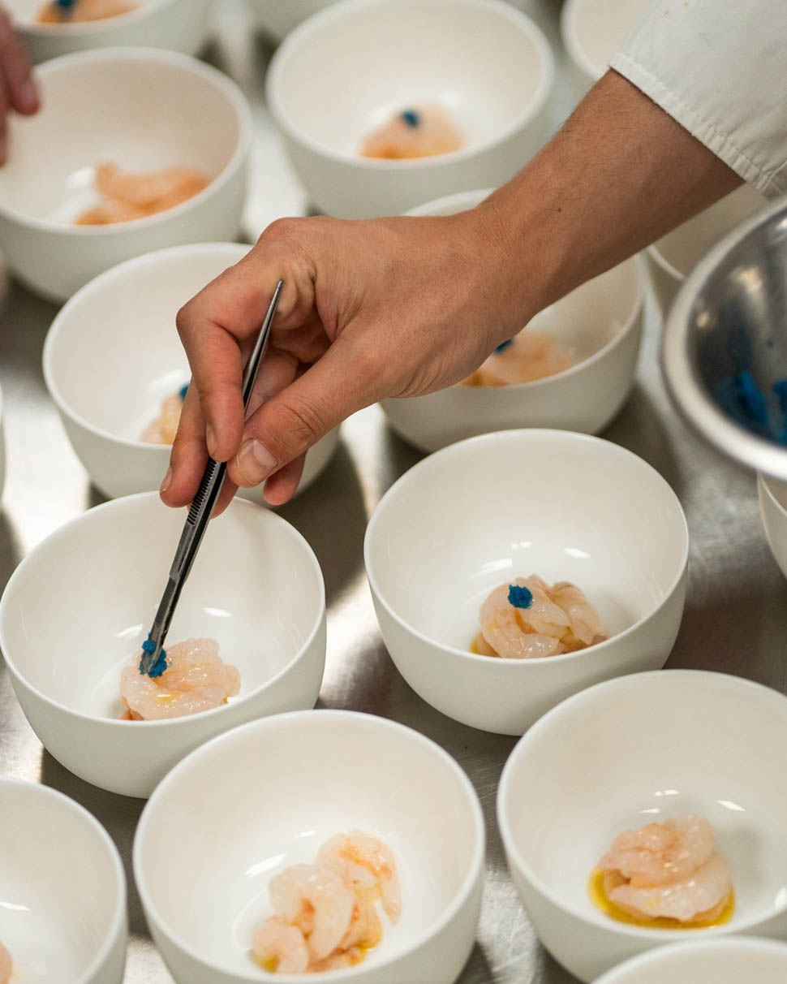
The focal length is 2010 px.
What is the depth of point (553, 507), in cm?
90.1
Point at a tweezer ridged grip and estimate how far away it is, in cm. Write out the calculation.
Location: (203, 492)
Opposite edges: (189, 523), (216, 462)
Apparent size = √((216 − 189)² + (523 − 462)²) = 67 px
Real size ≈ 2.7 cm
Distance = focal length × real size / apparent size = 2010 × 2.7 / 67 = 81.0 cm
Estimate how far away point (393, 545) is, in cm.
87.1
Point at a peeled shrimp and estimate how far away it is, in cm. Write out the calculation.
Location: (668, 872)
Opposite edges: (599, 866), (729, 877)
Apparent size = √((729 − 599)² + (877 − 866)²) = 130 px
Real size ≈ 4.8 cm
Distance = focal length × real size / apparent size = 2010 × 4.8 / 130 = 74.2 cm
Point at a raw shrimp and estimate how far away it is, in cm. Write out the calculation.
Location: (180, 683)
Opposite edges: (123, 701), (235, 667)
Apparent size = √((235 − 123)² + (701 − 667)²) = 117 px
Real size ≈ 4.8 cm
Distance = focal length × real size / apparent size = 2010 × 4.8 / 117 = 82.5 cm
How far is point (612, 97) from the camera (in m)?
0.85
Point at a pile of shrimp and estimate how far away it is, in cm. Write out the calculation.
Location: (328, 908)
Opposite edges: (264, 968), (388, 848)
Apparent size = √((388 − 264)² + (968 − 848)²) = 173 px
Real size ≈ 6.3 cm
Distance = focal length × real size / apparent size = 2010 × 6.3 / 173 = 73.2 cm
